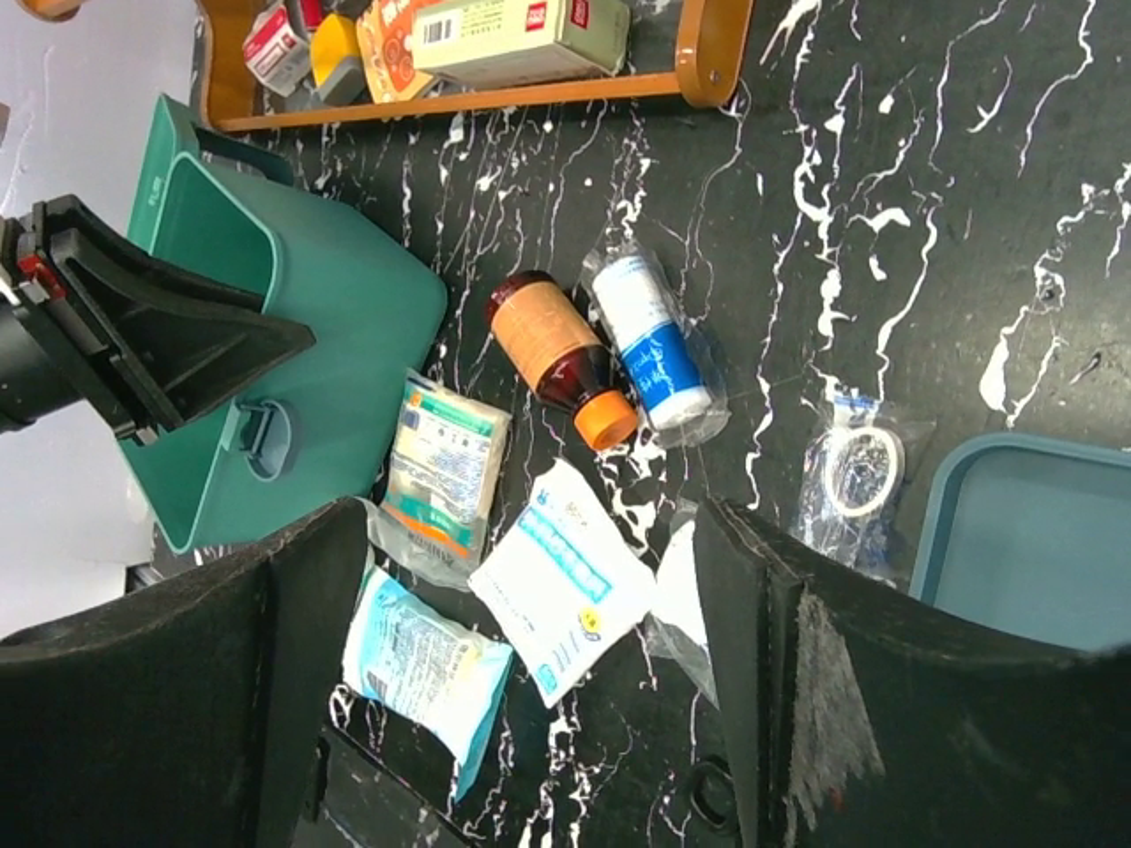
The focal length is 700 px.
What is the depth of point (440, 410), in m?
0.425
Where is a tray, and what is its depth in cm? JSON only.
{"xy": [1027, 530], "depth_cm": 25.4}
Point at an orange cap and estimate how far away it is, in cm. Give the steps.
Position in the image: (607, 419)
Opposite edges: (584, 435), (629, 405)
Apparent size = sqrt((629 - 584)^2 + (435 - 405)^2) = 54 px
Physical size: about 2.6 cm
Distance from the camera = focal length * physical size / apparent size = 700 * 2.6 / 54 = 33.7 cm
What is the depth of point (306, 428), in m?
0.412
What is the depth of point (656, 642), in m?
0.350
